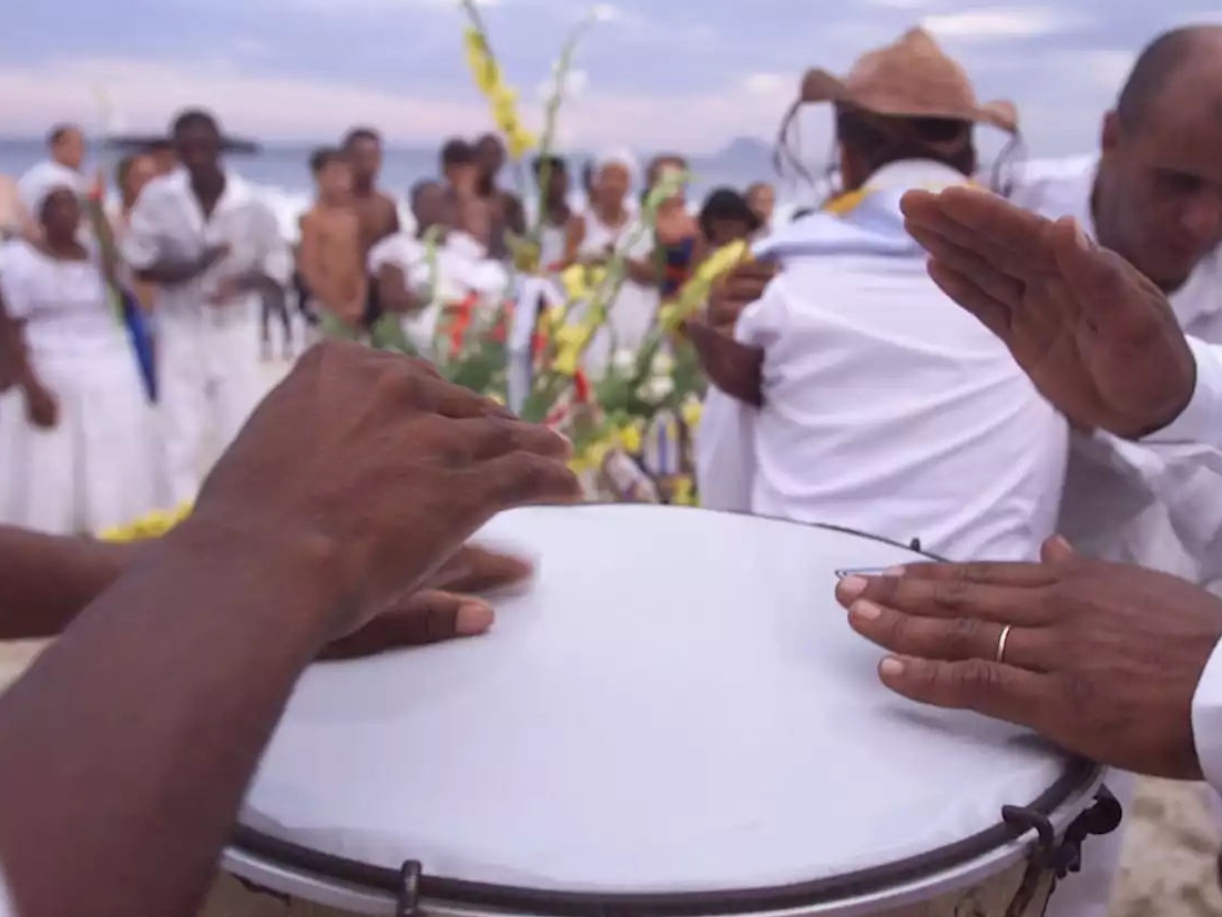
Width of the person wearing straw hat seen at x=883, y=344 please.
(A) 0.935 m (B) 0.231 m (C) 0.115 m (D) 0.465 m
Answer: (D) 0.465 m
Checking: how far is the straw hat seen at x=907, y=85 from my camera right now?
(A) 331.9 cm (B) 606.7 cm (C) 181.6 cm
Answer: (A) 331.9 cm
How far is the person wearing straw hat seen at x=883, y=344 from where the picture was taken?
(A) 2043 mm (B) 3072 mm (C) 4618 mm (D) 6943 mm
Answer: (B) 3072 mm
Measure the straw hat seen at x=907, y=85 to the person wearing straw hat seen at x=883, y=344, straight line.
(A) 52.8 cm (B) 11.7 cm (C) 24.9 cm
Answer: (A) 52.8 cm
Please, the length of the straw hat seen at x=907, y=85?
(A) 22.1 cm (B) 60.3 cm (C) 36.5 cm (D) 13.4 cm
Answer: (C) 36.5 cm
